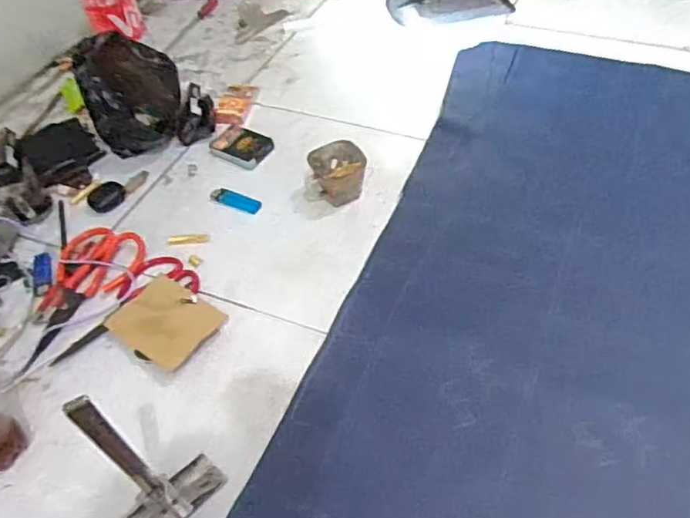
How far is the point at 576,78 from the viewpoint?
95.7cm

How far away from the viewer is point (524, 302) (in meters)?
0.673

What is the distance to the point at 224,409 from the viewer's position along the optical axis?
2.196 feet

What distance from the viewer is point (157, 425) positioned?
2.159ft

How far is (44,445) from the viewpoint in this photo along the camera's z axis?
25.45 inches

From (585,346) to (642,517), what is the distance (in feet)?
0.611

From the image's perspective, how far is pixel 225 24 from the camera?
4.052 feet

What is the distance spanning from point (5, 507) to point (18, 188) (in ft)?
1.509

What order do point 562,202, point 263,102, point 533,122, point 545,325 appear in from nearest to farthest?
point 545,325, point 562,202, point 533,122, point 263,102

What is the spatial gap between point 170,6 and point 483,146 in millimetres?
812

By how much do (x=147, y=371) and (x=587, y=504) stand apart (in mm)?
505

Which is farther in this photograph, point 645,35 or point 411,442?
point 645,35

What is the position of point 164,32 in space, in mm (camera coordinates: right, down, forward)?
(-367, -462, 1232)

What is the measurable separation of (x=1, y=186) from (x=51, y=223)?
80mm

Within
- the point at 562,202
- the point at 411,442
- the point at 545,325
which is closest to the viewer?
the point at 411,442

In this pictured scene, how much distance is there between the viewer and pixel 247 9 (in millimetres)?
1260

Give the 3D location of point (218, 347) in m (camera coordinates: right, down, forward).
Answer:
(-0.154, 0.109, 0.713)

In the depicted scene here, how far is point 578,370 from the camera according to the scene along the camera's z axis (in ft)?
2.034

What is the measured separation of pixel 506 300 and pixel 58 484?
1.758 feet

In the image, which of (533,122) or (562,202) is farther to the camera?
(533,122)

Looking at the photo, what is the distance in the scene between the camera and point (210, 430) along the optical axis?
653mm

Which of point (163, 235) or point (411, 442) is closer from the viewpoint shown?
point (411, 442)

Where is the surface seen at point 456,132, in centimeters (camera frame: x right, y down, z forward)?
(18.0, -20.2, 92.7)
